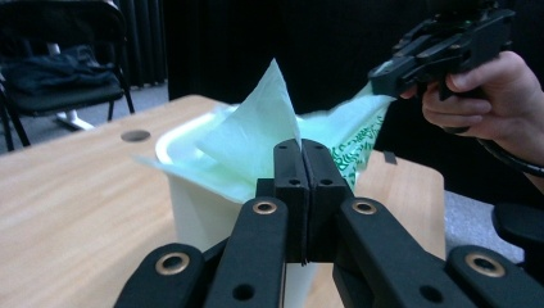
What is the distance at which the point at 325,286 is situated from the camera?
28.2 centimetres

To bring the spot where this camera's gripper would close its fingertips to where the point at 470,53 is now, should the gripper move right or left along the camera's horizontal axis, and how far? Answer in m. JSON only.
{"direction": "right", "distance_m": 0.142}

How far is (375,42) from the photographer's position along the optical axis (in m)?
1.19

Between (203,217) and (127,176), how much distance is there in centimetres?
28.1

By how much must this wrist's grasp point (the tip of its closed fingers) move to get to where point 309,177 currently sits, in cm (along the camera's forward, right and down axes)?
(-2.8, 0.2, 0.0)

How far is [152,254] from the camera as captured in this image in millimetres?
58

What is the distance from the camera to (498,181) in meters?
1.19

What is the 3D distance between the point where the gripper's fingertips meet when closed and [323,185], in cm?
3.7

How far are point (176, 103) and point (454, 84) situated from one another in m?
0.59

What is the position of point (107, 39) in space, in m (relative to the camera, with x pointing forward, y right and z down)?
(1.103, -0.658, -0.460)

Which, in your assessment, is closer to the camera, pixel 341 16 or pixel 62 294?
pixel 62 294

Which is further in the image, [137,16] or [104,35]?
[137,16]

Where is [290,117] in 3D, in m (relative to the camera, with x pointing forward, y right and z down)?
(0.114, 0.008, -0.015)

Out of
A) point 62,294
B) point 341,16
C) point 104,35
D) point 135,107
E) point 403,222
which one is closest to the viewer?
point 62,294

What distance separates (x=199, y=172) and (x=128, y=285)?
0.11 metres

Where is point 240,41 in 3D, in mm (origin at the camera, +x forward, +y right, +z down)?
(1474, -167, -597)

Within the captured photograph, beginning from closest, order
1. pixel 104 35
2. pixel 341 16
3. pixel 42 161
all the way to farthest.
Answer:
1. pixel 42 161
2. pixel 104 35
3. pixel 341 16

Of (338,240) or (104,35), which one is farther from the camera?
(104,35)

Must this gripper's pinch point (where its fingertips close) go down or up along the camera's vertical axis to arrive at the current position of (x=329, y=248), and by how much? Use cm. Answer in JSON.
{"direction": "down", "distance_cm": 2.0}

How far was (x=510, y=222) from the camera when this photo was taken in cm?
39.3

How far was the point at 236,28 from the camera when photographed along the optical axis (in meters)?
1.46

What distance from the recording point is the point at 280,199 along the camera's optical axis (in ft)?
0.26

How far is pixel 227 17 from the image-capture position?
55.75 inches

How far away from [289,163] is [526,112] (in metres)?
0.29

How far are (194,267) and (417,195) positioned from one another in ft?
1.52

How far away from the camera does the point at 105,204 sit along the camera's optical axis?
349 mm

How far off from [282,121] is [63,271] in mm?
283
